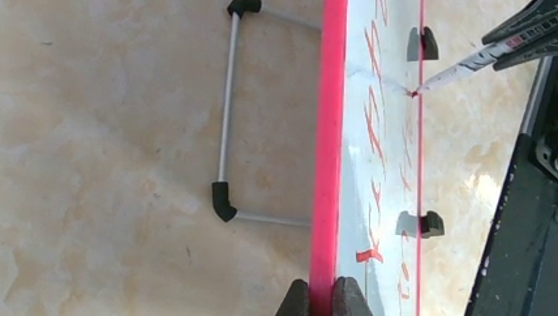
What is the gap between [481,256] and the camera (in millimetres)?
471

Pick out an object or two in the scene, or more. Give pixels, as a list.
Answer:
- thin wire stand [228, 109]

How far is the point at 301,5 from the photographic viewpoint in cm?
43.4

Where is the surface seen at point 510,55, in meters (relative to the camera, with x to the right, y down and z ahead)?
(0.136, -0.060, 0.327)

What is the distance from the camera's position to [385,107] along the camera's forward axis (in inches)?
9.50

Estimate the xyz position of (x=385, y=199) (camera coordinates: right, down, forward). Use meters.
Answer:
(0.046, 0.018, 0.238)

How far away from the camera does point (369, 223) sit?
192mm

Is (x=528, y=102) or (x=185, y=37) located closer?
(x=185, y=37)

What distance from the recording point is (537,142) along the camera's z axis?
1.730 feet

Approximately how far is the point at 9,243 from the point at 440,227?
276mm

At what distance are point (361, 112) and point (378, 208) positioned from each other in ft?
0.173

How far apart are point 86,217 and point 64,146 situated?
4.1 cm

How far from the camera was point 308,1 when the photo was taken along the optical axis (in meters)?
0.438

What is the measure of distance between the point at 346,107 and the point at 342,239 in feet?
0.117

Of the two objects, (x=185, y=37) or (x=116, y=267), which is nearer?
(x=116, y=267)

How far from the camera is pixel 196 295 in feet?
1.127

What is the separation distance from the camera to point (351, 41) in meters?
0.164

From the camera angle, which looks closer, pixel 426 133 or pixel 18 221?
pixel 18 221
